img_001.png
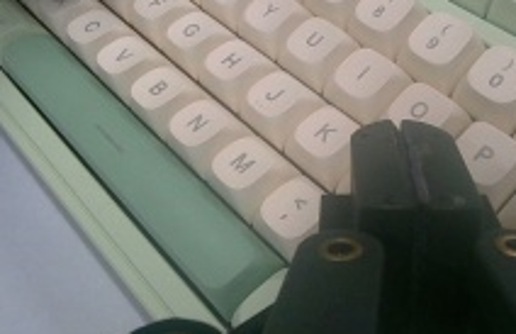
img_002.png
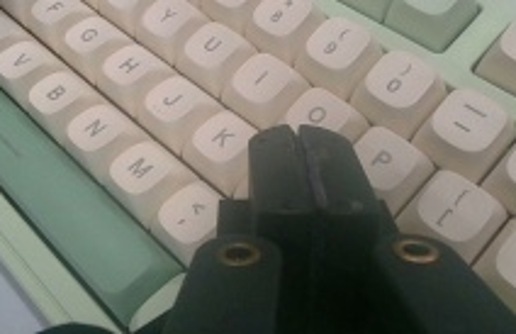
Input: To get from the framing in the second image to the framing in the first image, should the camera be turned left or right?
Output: left
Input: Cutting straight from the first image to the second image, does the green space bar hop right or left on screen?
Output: left
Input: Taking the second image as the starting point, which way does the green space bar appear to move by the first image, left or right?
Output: right
